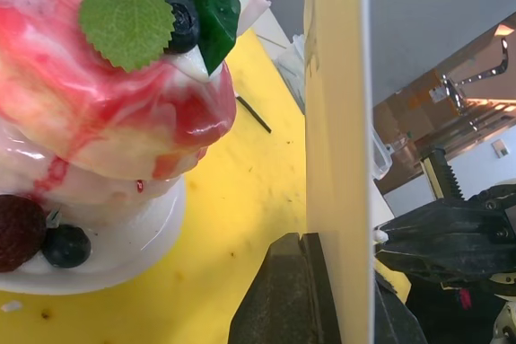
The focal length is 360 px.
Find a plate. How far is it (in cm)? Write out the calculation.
Pixel: (126, 249)
Opposite edges: (86, 231), (113, 284)
Apparent size = √((113 - 86)² + (284 - 231)²) = 59 px
Real size ≈ 2.1 cm
Distance = focal length · real size / apparent size = 360 · 2.1 / 59 = 12.8 cm
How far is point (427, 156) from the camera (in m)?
0.20
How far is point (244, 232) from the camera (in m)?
0.22
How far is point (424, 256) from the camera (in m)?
0.13
